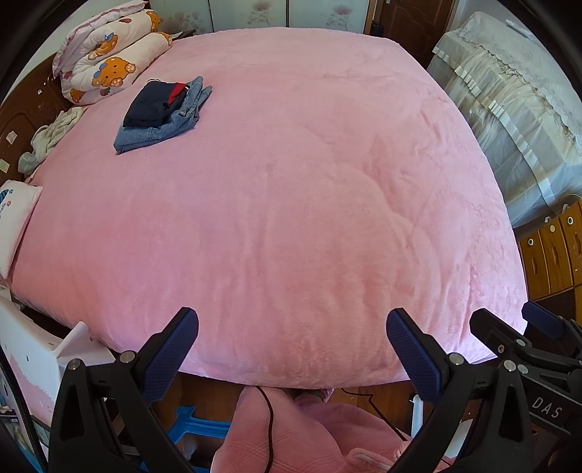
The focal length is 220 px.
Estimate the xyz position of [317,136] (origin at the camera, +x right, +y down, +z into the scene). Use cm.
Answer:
(6.3, -25.4, 47.0)

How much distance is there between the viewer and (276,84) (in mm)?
574

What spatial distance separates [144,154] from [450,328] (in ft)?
2.657

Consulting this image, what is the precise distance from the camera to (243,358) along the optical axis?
31.4cm

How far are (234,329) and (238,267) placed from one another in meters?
0.097

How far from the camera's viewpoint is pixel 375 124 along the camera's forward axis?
0.501 m

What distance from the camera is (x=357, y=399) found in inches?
27.53

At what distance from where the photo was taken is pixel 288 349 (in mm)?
308

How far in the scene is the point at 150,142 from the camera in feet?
1.583

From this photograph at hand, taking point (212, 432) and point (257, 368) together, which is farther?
point (212, 432)

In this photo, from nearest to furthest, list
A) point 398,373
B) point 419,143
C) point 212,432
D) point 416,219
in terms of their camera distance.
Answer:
1. point 398,373
2. point 416,219
3. point 419,143
4. point 212,432

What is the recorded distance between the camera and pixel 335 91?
22.01 inches

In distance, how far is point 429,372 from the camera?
63 millimetres

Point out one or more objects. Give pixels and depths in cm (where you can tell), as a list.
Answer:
- pink blanket (291, 189): 40.8 cm
- lace-covered furniture (509, 95)

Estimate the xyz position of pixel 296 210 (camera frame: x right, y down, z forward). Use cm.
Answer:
(1.3, -6.4, 39.0)

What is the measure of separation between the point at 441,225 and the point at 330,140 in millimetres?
308

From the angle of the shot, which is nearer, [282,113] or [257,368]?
[257,368]

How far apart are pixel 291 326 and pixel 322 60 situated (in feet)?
3.119
